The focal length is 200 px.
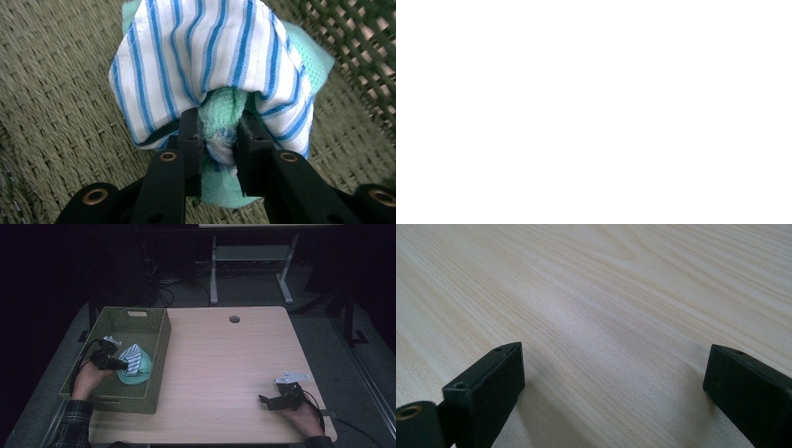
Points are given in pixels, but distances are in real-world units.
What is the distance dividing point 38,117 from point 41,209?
6.8 cm

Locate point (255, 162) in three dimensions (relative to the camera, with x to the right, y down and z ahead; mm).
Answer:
(21, 19, 76)

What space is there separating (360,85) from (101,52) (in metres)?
0.211

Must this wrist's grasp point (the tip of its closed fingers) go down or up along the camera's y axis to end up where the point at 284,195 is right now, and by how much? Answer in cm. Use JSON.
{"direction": "down", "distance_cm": 1.7}

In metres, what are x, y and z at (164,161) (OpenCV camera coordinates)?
(-0.011, 0.016, 0.068)

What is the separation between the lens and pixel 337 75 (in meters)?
0.169

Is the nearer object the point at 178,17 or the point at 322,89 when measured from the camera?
the point at 178,17

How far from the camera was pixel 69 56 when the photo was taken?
16.4 cm

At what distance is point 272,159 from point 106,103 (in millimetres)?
134

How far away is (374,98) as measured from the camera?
15.6 cm

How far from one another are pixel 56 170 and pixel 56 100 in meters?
0.054

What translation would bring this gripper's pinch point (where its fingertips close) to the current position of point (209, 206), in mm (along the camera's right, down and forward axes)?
(-1, 62, 37)

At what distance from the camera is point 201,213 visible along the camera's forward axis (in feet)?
0.488

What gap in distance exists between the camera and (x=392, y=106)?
0.149 m

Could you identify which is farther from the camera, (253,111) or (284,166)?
(253,111)

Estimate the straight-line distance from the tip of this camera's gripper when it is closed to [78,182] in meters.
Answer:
0.114

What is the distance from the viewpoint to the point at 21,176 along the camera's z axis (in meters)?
0.148

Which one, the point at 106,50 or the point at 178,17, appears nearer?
the point at 178,17

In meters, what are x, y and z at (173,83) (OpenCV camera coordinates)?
(-0.011, -0.014, 0.096)

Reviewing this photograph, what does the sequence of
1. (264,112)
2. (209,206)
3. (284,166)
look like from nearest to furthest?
(284,166) → (264,112) → (209,206)

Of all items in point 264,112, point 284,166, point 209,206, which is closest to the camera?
point 284,166

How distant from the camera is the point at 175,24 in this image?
0.093 meters

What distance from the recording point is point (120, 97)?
96 millimetres

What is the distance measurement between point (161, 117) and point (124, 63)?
0.031 metres

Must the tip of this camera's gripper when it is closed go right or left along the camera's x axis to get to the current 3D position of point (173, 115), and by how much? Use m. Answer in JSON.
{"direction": "left", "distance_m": 0.021}

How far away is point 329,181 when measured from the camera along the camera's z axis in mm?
157

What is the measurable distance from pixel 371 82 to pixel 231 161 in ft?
0.454
